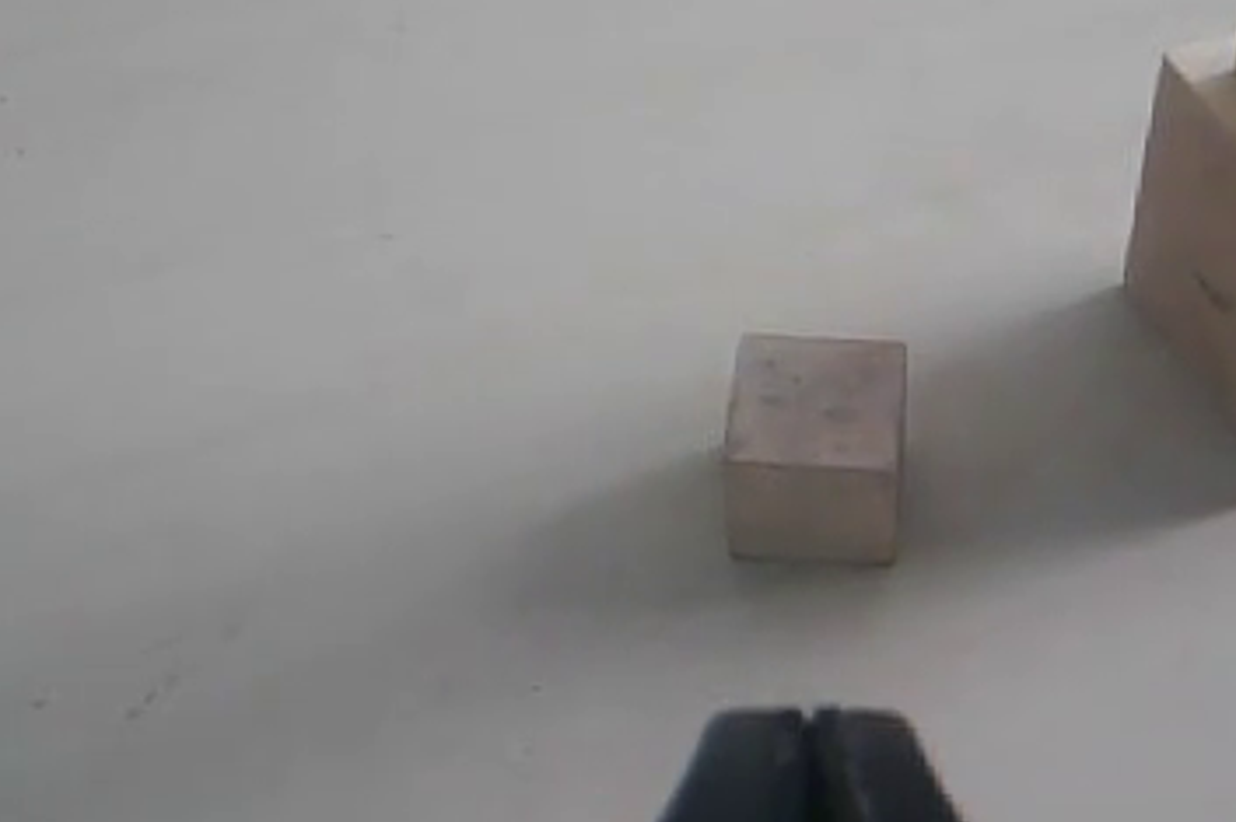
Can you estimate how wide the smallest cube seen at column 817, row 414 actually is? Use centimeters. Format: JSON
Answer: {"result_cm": 3.9}
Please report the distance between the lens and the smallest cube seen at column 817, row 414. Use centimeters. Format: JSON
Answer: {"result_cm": 39.4}
